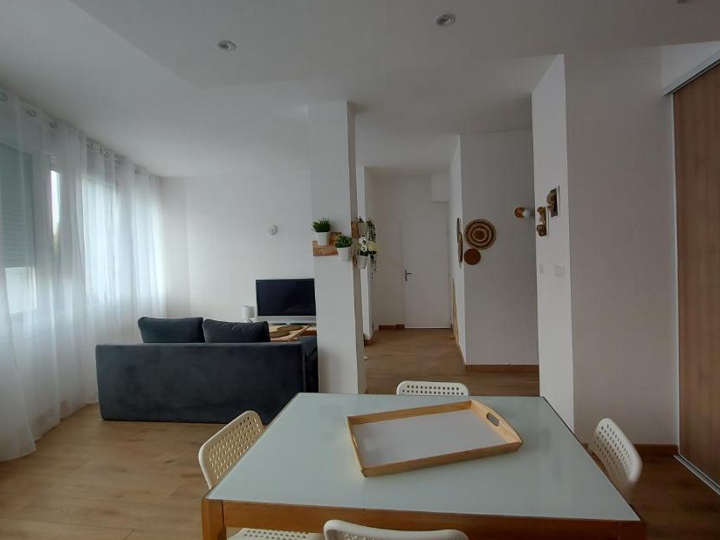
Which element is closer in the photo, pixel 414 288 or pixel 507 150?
pixel 507 150

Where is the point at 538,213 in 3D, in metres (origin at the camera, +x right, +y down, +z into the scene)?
(1.43, -0.46, 2.83)

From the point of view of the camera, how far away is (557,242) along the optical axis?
98.2 inches

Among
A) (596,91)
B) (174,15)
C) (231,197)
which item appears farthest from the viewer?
(231,197)

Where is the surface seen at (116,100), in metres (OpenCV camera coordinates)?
(-1.95, -1.38, 3.12)

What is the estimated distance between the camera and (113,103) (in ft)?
10.4

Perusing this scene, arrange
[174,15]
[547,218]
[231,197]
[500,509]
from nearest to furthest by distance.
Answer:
[500,509]
[174,15]
[547,218]
[231,197]

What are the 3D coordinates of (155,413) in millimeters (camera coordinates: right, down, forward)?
(-1698, 1208, 3311)

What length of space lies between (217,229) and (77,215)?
219 centimetres

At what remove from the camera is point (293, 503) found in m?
1.04

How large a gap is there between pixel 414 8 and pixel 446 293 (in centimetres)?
525

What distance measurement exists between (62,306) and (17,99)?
1710mm

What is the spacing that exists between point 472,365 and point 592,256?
82.8 inches

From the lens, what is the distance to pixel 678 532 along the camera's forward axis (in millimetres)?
1686

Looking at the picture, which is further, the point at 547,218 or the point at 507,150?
the point at 507,150

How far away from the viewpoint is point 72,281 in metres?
3.64

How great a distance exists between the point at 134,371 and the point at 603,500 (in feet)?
11.3

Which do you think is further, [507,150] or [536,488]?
[507,150]

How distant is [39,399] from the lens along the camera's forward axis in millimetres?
3271

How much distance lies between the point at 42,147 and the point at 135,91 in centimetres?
108

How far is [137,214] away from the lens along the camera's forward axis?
16.1 feet

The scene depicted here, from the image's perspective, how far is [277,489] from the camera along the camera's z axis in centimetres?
111

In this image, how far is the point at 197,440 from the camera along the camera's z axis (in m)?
2.96
